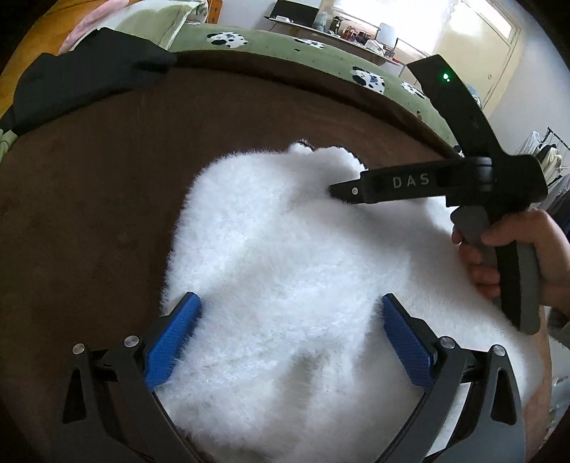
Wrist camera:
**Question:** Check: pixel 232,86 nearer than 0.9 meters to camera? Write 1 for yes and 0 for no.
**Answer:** 1

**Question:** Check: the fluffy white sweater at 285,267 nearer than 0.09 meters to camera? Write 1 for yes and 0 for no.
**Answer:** 0

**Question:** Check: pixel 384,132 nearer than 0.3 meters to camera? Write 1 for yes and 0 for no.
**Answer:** 0

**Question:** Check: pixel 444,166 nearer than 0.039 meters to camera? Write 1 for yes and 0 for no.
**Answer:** 0

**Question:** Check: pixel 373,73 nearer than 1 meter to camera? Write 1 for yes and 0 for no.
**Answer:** 1

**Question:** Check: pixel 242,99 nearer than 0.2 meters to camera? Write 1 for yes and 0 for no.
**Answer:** 0

